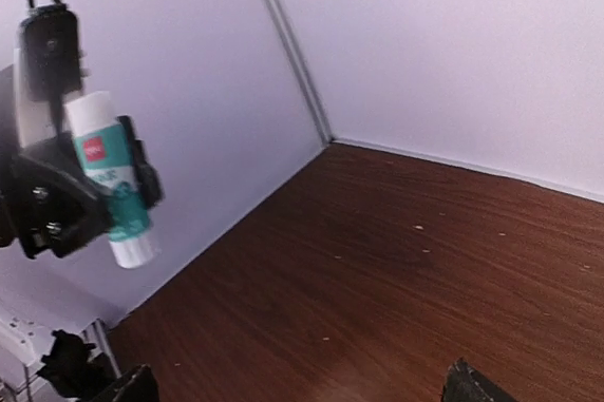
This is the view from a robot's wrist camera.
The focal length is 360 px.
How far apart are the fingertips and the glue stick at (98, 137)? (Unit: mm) 127 mm
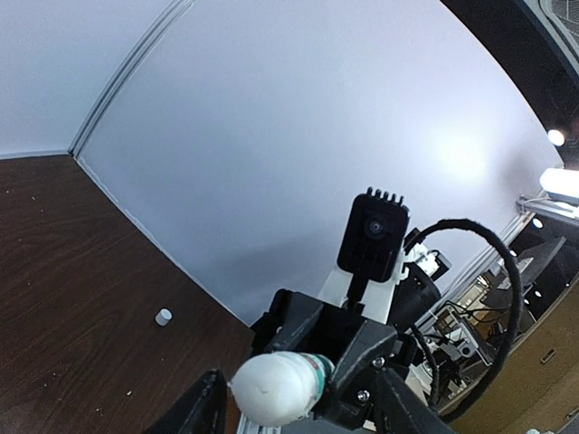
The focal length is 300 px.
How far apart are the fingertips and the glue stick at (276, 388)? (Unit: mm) 27 mm
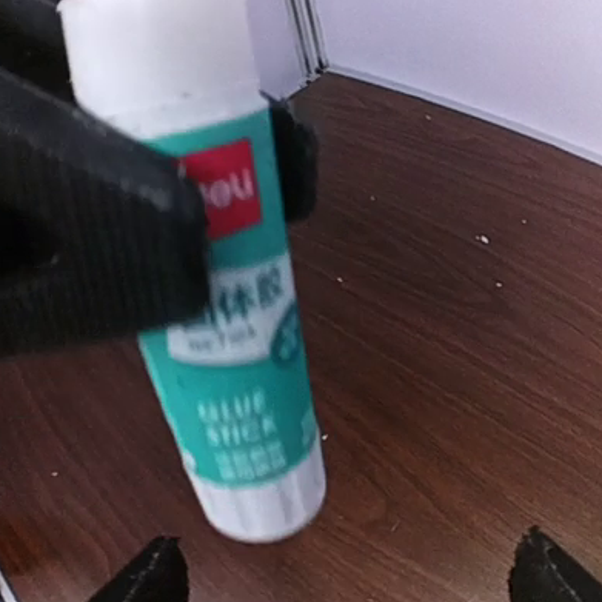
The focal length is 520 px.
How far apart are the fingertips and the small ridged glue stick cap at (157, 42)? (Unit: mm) 94 mm
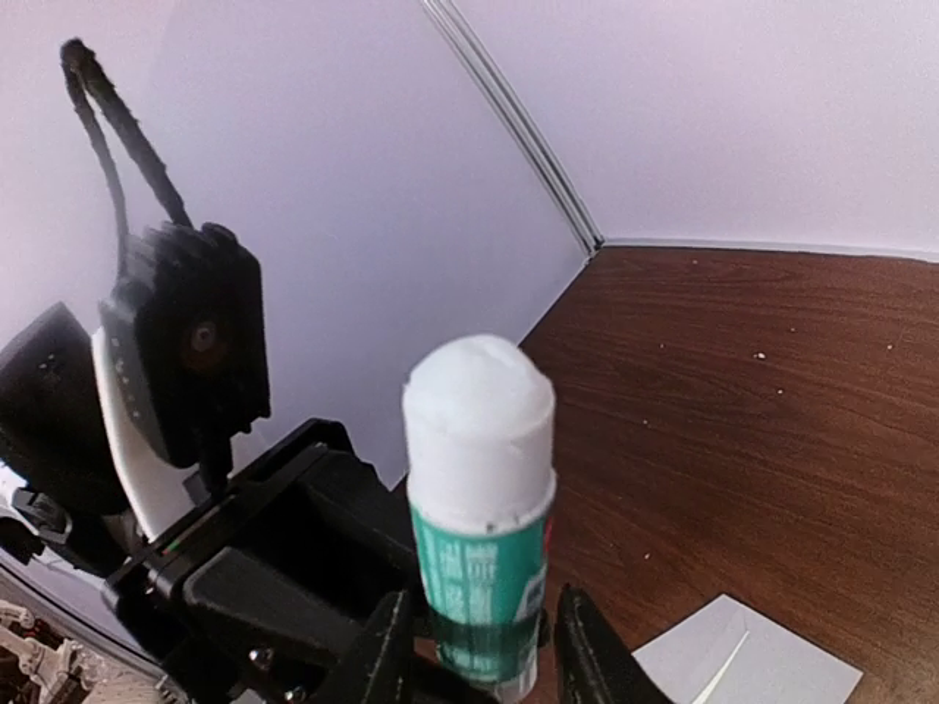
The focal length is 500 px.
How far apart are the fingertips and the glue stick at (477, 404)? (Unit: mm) 54 mm
